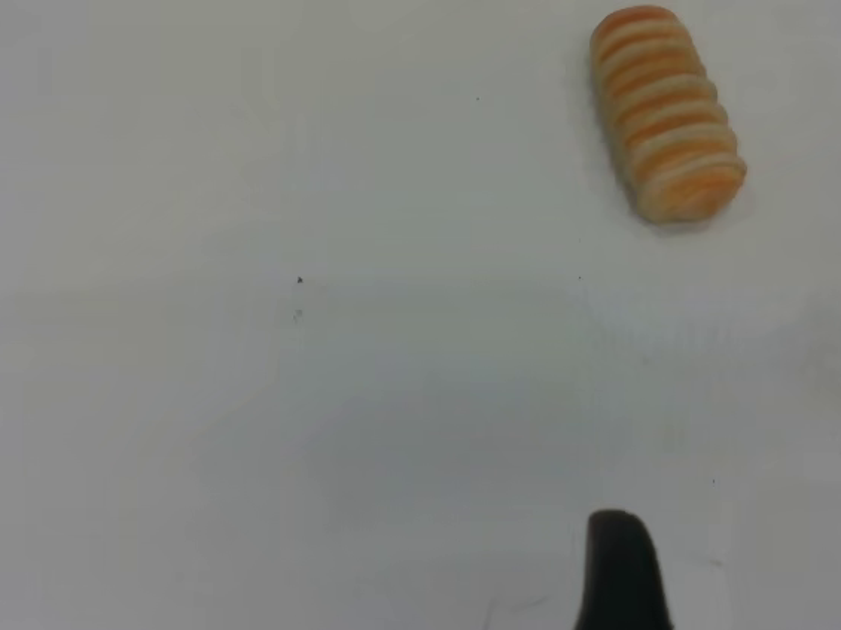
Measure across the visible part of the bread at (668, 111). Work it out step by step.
Real span: about 6.3 cm
Edges: (609, 134), (716, 94)
Span in the image = sqrt((716 - 609)^2 + (134 - 94)^2) = 114 px
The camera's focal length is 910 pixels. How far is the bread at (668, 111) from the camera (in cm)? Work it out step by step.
Depth = focal length * real span / span in the image = 910 * 6.3 / 114 = 50.3 cm
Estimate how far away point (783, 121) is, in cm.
56.6
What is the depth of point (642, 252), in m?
0.52
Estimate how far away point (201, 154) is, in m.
0.55
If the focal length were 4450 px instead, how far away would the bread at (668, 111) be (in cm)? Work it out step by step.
Depth = focal length * real span / span in the image = 4450 * 6.3 / 114 = 245.9 cm
